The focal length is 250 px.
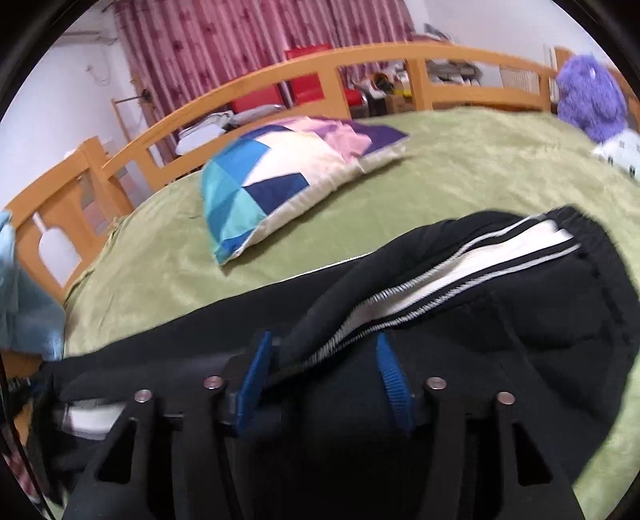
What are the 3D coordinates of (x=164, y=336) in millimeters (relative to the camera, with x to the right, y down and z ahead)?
(-168, 67, 214)

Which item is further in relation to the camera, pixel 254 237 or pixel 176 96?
pixel 176 96

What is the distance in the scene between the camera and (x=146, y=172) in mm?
622

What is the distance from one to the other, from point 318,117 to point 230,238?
30.6 cm

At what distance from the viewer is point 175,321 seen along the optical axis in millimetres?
222

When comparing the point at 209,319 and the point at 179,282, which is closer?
the point at 209,319

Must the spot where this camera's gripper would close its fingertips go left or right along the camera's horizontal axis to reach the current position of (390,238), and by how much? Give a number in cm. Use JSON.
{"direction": "right", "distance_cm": 6.8}

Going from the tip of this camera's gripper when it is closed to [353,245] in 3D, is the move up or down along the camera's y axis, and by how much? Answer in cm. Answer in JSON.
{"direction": "up", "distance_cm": 6.5}

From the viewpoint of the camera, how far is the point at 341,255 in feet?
0.83

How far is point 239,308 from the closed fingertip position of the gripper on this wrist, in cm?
10.7

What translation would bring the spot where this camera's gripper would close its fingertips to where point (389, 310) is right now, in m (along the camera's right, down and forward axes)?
(0.039, -0.013, 0.018)

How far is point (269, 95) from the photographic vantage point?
53.63 inches

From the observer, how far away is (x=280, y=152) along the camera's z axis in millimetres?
303

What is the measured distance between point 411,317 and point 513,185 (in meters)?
0.30

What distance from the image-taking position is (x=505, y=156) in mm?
339

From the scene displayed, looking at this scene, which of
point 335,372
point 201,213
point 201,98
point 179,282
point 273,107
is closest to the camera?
point 335,372

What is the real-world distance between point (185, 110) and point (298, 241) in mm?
617

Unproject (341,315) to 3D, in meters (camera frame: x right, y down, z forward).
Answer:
(0.010, 0.024, 0.136)

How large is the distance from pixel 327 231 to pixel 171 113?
6.892ft

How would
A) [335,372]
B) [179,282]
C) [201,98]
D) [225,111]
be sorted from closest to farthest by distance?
[335,372], [179,282], [201,98], [225,111]

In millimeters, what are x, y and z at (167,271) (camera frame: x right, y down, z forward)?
(-245, -1, 332)

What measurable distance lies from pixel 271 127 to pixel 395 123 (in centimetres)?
34.6

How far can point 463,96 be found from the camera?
0.56m

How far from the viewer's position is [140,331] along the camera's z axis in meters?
0.25

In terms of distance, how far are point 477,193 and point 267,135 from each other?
326 millimetres

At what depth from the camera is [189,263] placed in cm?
32.8
